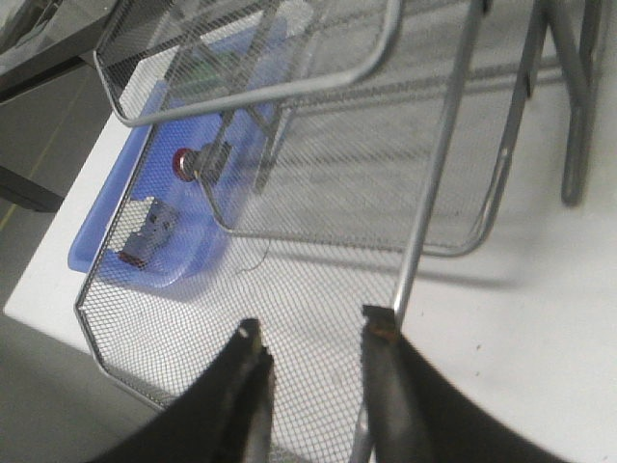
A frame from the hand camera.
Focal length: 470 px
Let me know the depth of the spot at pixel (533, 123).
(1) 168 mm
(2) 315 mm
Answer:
2
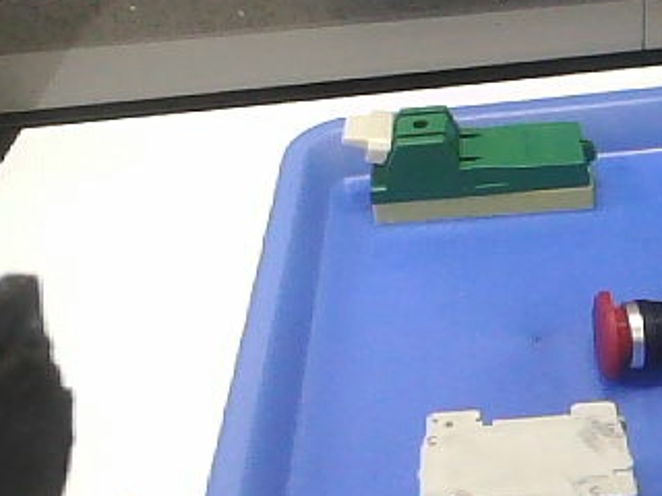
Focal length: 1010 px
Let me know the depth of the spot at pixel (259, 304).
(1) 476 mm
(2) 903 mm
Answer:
1
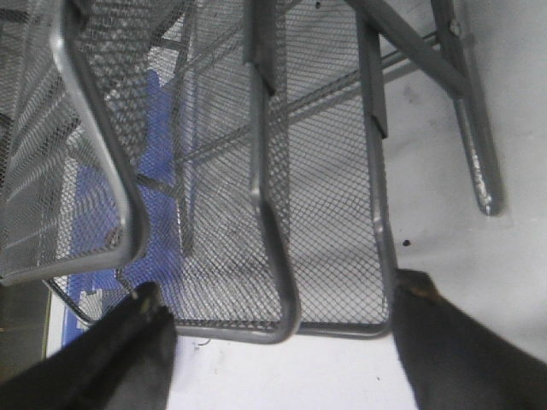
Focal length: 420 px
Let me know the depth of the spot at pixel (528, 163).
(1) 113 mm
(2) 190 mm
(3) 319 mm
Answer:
2
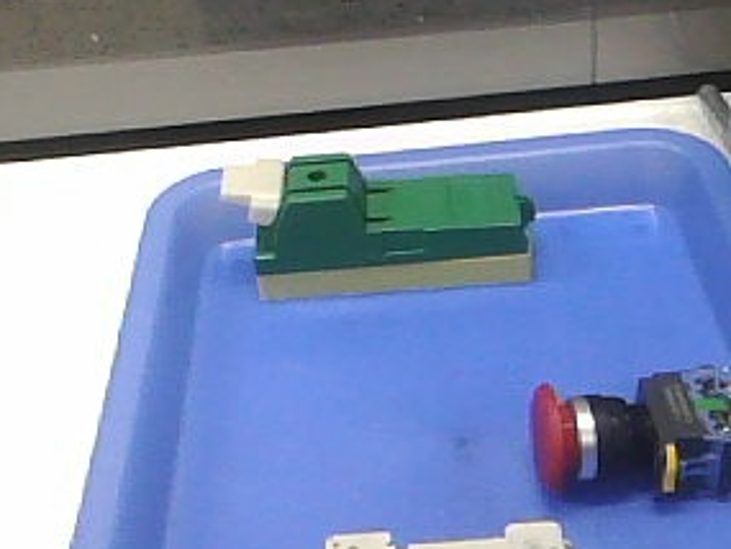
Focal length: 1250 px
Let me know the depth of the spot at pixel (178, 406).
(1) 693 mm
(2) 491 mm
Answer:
2
